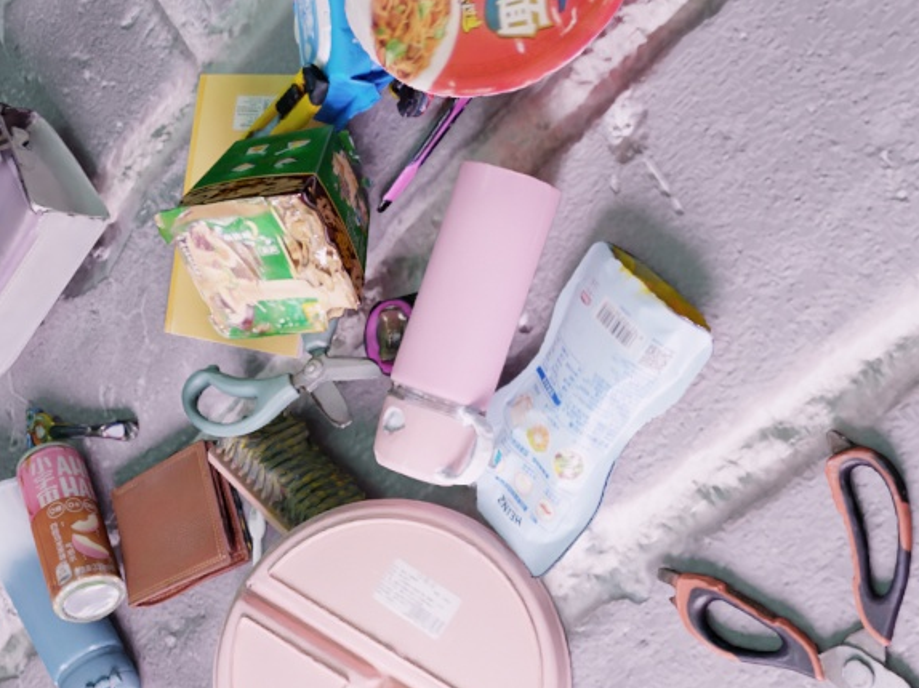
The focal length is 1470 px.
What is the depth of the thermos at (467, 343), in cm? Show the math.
Edge pixels: (505, 169), (422, 482)
Actual size parallel to the image plane ≈ 20.2 cm
Apparent size = sqrt((505 - 422)^2 + (482 - 169)^2) = 324 px
Depth = focal length * actual size / apparent size = 1470 * 20.2 / 324 = 91.6 cm
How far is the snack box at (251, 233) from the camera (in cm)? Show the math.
Edge pixels: (265, 133), (265, 338)
Actual size parallel to the image plane ≈ 13.9 cm
Apparent size = 338 - 133 = 205 px
Depth = focal length * actual size / apparent size = 1470 * 13.9 / 205 = 99.7 cm
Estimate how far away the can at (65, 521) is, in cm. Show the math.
Edge pixels: (41, 444), (97, 620)
Actual size parallel to the image plane ≈ 14.8 cm
Apparent size = sqrt((97 - 41)^2 + (620 - 444)^2) = 185 px
Depth = focal length * actual size / apparent size = 1470 * 14.8 / 185 = 117.6 cm
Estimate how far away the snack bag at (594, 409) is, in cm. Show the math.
Edge pixels: (667, 281), (490, 526)
Actual size parallel to the image plane ≈ 18.4 cm
Apparent size = sqrt((667 - 490)^2 + (526 - 281)^2) = 302 px
Depth = focal length * actual size / apparent size = 1470 * 18.4 / 302 = 89.6 cm
